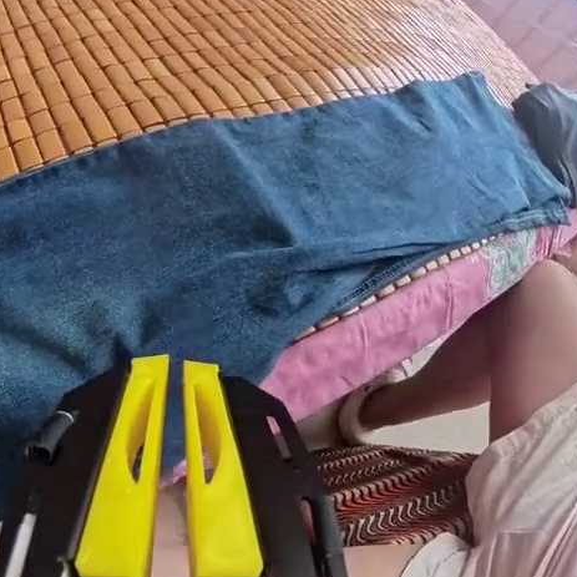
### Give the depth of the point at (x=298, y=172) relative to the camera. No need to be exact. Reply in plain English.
It's roughly 412 mm from the lens.

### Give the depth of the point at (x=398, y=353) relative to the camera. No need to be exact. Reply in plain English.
It's roughly 425 mm from the lens.

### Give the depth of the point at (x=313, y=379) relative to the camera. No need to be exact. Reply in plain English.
It's roughly 364 mm from the lens.

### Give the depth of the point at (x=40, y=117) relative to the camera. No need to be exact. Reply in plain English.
It's roughly 336 mm from the lens.

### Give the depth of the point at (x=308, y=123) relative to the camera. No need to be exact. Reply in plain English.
It's roughly 453 mm from the lens.

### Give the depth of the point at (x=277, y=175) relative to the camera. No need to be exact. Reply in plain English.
It's roughly 398 mm from the lens.

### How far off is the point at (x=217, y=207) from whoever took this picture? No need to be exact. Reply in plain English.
352 mm from the camera.

